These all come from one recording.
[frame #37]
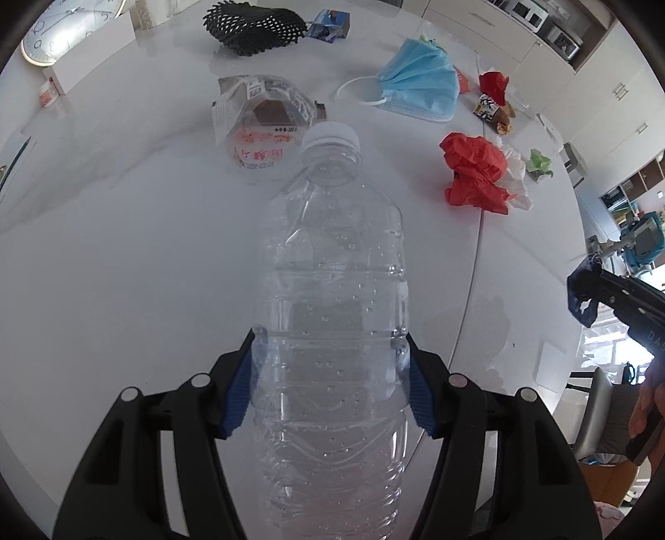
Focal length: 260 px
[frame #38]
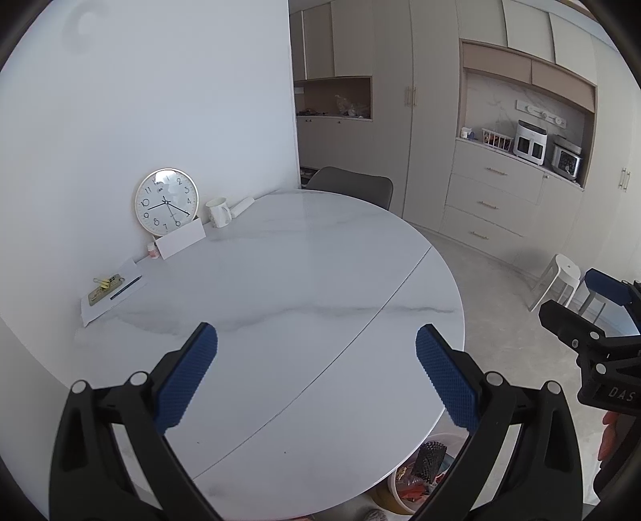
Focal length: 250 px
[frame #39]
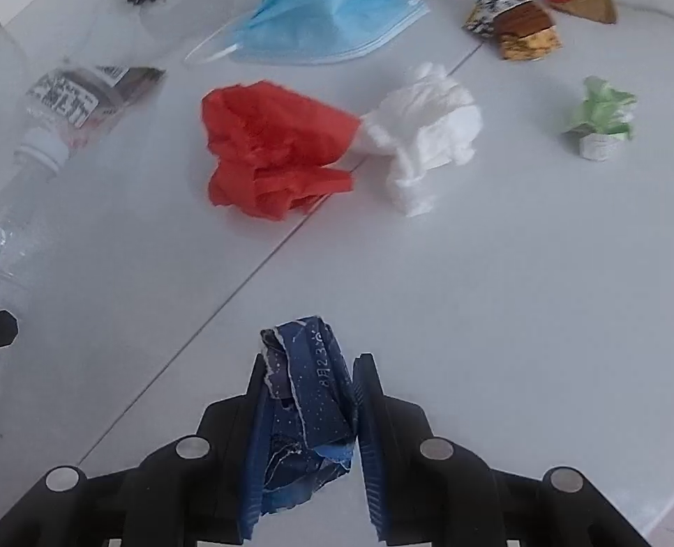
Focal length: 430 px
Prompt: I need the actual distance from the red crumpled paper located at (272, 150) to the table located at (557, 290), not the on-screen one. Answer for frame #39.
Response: 15.0 centimetres.

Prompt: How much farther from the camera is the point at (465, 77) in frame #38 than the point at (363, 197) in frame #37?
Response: 123.4 centimetres.

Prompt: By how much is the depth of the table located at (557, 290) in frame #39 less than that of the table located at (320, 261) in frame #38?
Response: 55.7 centimetres.

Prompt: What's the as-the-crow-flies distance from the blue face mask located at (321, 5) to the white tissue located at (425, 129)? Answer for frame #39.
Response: 11.1 centimetres.

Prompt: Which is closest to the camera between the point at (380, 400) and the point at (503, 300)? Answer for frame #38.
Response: The point at (380, 400).

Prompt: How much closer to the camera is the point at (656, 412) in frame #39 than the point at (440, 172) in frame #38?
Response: 168.2 centimetres.

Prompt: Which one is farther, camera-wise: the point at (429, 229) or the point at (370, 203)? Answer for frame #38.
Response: The point at (429, 229).

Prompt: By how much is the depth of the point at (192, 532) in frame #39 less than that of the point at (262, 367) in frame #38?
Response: 40.8 centimetres.

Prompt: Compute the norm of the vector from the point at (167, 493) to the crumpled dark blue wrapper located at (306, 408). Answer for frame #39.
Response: 4.2 centimetres.

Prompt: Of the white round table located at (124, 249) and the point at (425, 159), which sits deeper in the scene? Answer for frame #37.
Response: The point at (425, 159).

